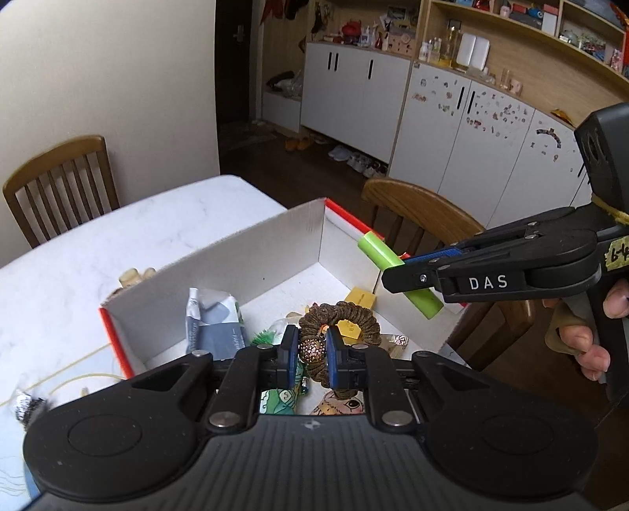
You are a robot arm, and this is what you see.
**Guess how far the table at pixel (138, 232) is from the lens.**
44.1 cm

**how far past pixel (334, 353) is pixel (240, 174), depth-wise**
198.6 cm

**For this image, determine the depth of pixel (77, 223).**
89.9 cm

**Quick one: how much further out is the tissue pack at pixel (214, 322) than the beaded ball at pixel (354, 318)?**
11.6 cm

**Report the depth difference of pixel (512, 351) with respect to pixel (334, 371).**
105.4 cm

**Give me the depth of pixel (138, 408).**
5.6 cm

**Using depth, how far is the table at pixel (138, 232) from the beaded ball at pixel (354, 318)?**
43.8 cm

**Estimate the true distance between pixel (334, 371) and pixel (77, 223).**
125.1 cm

